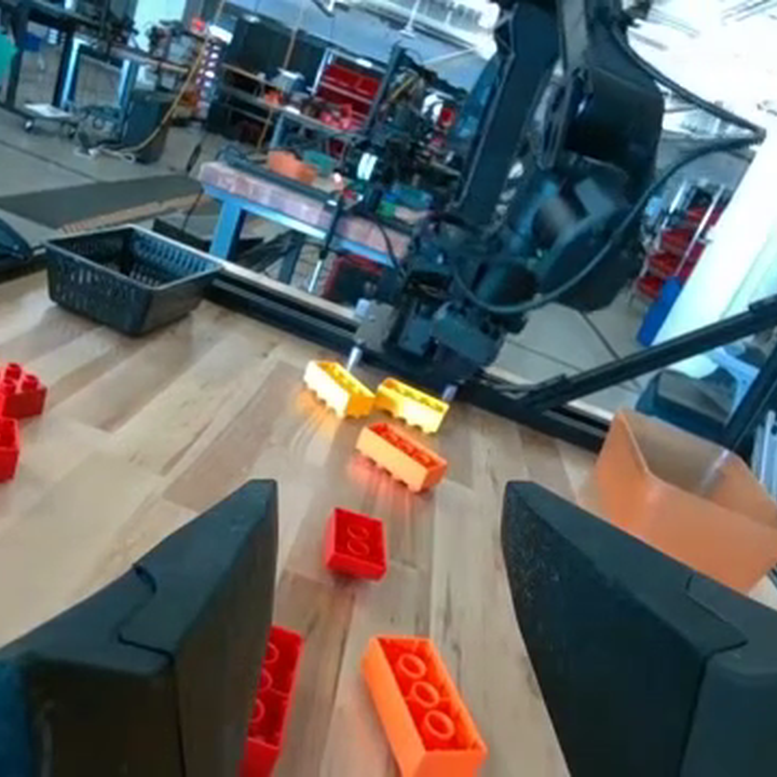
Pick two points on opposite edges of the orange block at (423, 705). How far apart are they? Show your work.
Physical span ≈ 3.5 cm
Endpoints: (383, 721), (455, 693)
Span in the image = sqrt((455 - 383)^2 + (721 - 693)^2) = 77 px
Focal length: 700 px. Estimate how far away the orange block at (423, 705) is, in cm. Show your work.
Distance from the camera = focal length * physical span / span in the image = 700 * 3.5 / 77 = 31.8 cm
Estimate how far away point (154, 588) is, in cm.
7.0
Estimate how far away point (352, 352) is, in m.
0.755
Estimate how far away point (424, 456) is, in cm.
54.0
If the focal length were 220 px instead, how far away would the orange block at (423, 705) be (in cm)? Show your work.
Distance from the camera = focal length * physical span / span in the image = 220 * 3.5 / 77 = 10.0 cm
